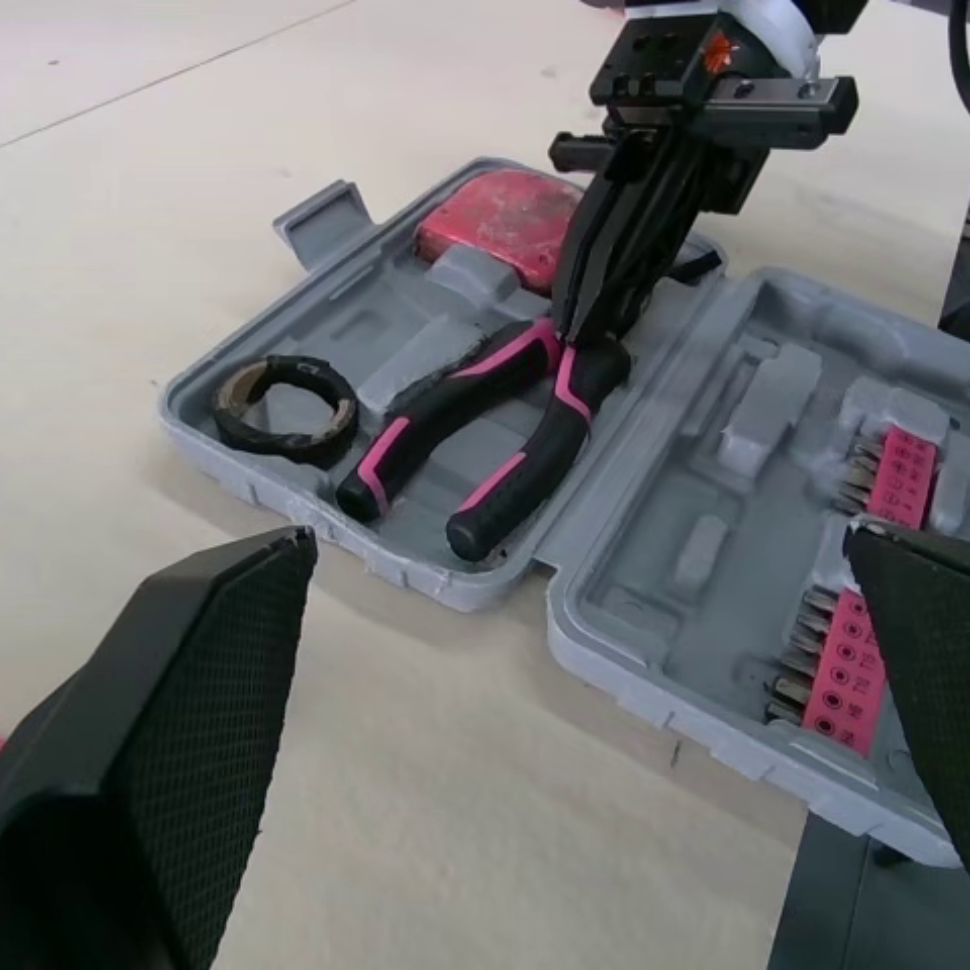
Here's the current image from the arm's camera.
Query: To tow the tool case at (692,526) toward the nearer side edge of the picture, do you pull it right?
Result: yes
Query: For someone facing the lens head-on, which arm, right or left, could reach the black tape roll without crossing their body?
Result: right
